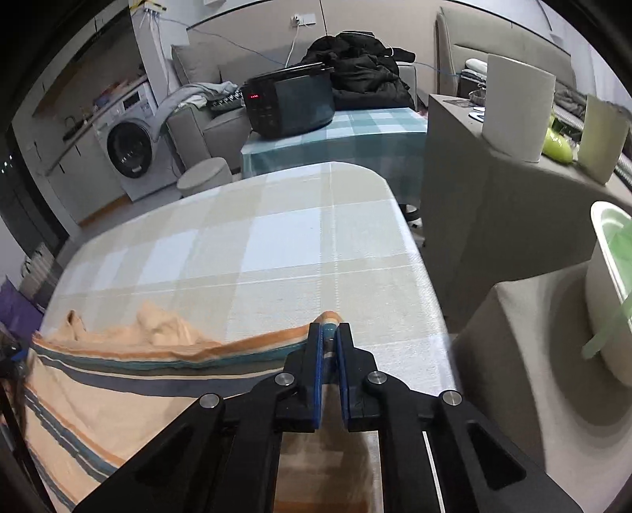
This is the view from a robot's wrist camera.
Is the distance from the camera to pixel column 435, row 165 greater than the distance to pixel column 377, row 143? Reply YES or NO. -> NO
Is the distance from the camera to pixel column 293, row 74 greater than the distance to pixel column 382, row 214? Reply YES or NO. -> YES
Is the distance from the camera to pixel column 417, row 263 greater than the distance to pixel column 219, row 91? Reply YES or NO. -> NO
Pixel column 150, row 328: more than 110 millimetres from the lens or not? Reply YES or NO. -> YES
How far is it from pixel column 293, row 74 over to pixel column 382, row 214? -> 607 millimetres
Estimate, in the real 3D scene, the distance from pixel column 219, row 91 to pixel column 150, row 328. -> 1666 millimetres
